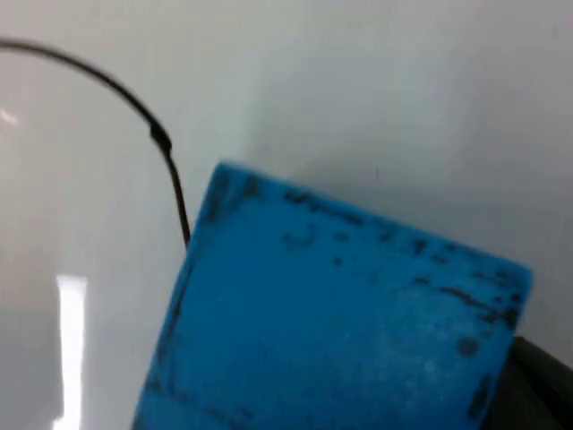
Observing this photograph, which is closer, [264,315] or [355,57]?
[264,315]

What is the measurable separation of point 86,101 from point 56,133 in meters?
0.012

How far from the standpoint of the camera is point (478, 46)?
0.127m

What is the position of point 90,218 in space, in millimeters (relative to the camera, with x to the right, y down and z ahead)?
(-52, -3, 148)

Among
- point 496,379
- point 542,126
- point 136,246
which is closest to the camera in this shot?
point 496,379

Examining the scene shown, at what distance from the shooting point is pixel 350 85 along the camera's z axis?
5.23 inches

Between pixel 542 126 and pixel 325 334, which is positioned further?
pixel 542 126

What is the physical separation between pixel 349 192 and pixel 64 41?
87mm

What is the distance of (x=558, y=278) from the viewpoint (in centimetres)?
12.4

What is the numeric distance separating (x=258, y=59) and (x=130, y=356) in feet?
0.275

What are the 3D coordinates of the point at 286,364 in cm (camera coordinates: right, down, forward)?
(0.0, 2.0, 8.4)

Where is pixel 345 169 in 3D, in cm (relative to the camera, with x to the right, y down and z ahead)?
(1.5, -1.5, 13.3)

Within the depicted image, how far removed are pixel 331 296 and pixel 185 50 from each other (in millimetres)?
88

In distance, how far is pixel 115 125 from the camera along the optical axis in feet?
0.478

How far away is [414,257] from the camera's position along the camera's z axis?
0.270 ft

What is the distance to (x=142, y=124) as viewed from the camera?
14.4 centimetres

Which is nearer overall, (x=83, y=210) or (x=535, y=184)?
(x=535, y=184)

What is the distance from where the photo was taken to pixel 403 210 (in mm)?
131

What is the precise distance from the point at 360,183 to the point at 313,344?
0.194 ft

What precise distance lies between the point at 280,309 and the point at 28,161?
10.2cm

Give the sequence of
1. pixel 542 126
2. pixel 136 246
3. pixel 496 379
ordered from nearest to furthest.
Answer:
1. pixel 496 379
2. pixel 542 126
3. pixel 136 246

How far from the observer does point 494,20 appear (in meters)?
0.126

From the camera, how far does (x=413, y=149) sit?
0.130 metres
